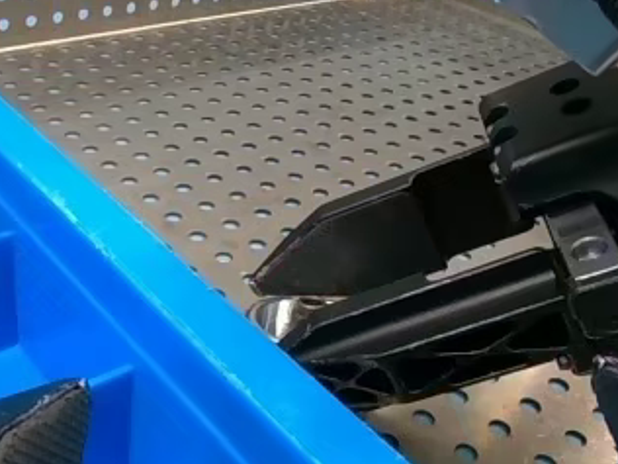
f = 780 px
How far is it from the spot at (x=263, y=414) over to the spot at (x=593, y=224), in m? 0.080 m.
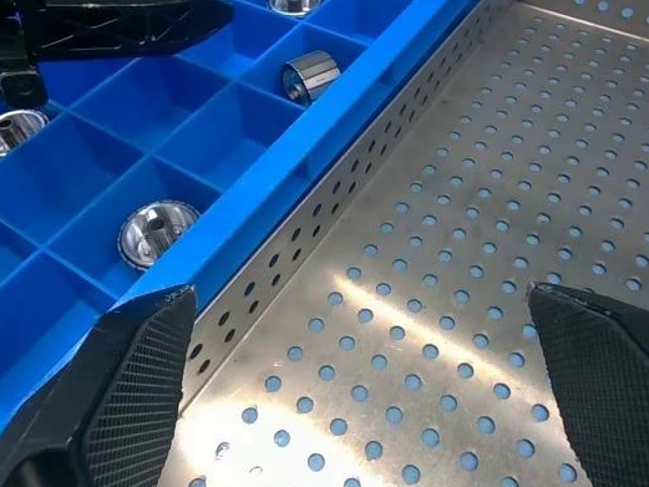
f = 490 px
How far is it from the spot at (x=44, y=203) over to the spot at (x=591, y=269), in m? 0.269 m.
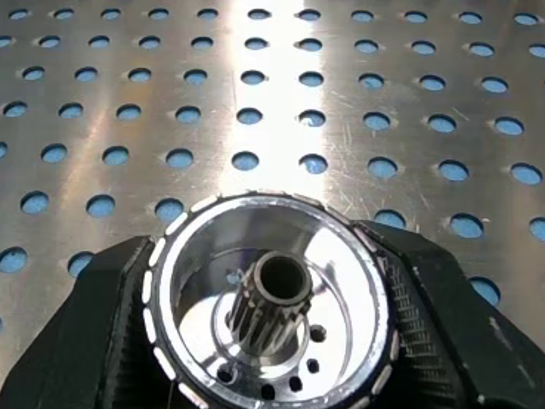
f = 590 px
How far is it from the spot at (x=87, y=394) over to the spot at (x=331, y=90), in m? 0.125 m.
